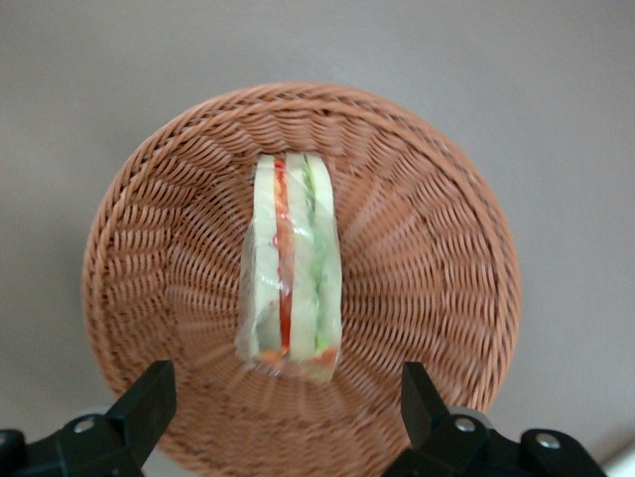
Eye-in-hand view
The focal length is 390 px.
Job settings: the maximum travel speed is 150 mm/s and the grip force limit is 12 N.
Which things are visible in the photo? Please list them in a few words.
Sandwich, wicker basket, black gripper fingers, grey surface
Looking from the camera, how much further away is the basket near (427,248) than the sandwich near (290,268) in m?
0.081 metres
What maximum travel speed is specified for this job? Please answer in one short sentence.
The maximum travel speed is 150 mm/s.
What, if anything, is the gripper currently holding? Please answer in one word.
Nothing
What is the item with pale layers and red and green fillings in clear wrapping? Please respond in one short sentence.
It is a wrapped sandwich.
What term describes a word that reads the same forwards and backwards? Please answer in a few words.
A palindrome
